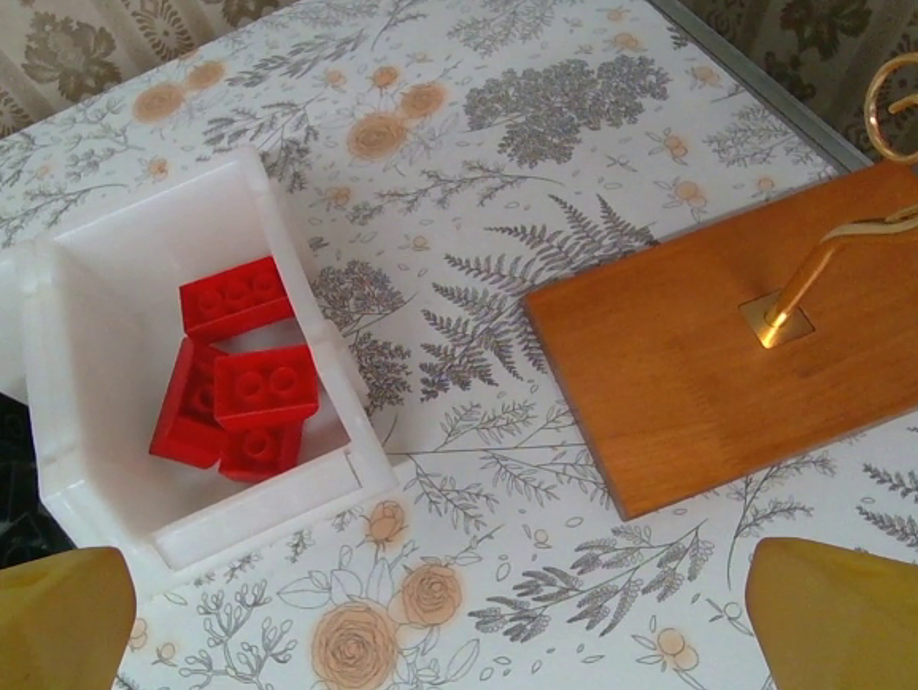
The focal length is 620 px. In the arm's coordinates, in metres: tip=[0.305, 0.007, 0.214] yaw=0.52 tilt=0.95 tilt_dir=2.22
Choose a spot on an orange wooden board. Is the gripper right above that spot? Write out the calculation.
Orange wooden board: at (685, 407)
Going straight down, the gripper lands at: (521, 641)
Error right in the picture ≈ 0.083 m
Error up in the picture ≈ 0.094 m
Picture right, in the arm's axes = (cos(yaw), sin(yaw)) = (cos(0.52), sin(0.52)) = (0.868, 0.497)
Picture up, in the arm's axes = (-sin(yaw), cos(yaw)) = (-0.497, 0.868)
Move = error right × picture right + error up × picture up = 0.083 × (0.868, 0.497) + 0.094 × (-0.497, 0.868) = (0.025, 0.123) m
Target = tip + move = (0.305, 0.007) + (0.025, 0.123) = (0.330, 0.130) m
Length of the move = √(0.025² + 0.123²) = 0.126 m
Lined up (within 0.02 m)? 0.126 ≥ 0.02, so no
